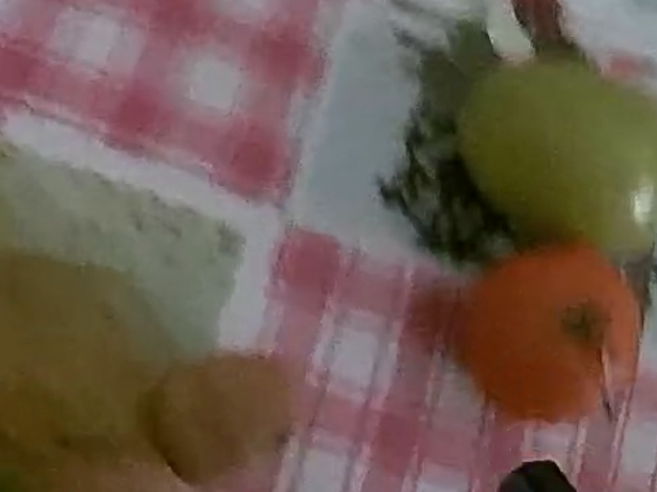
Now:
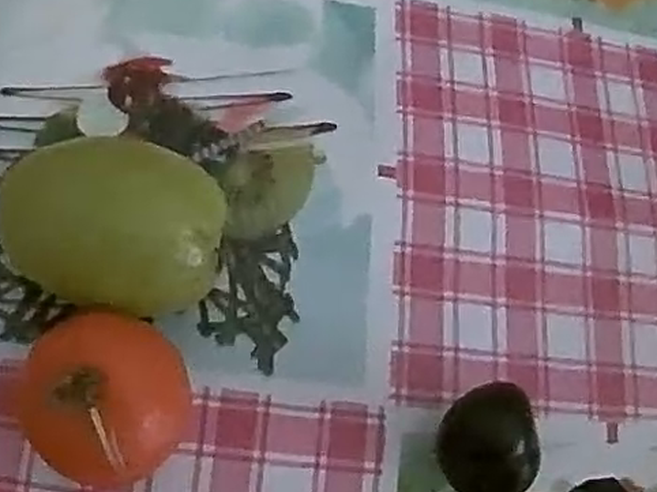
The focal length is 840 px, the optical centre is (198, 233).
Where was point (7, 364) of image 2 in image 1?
[422, 275]
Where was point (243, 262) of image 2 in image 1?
hidden
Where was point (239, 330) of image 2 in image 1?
hidden
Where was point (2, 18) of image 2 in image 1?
out of view
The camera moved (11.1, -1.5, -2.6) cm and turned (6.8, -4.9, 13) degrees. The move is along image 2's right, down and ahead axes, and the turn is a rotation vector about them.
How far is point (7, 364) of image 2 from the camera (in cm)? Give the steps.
Same point in image 1: (422, 275)
Lens distortion: small
With the camera's turn undone = (422, 275) rotated by (-6.8, 4.9, -13) degrees = (518, 316)
Shift in x = 518 − 7 = 511 px
Pixels from centre = 518 − 198 = 320 px
Depth = (focal length × move right − pixels from centre × move ahead) / shift = (840 × 11.1 − 320 × (-2.6)) / 511 = (9324 − (-832)) / 511 = 10156 / 511 = 19.9 cm
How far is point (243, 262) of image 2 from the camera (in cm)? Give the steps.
Same point in image 1: hidden, so can't triangulate
Depth ≈ 20.7 cm
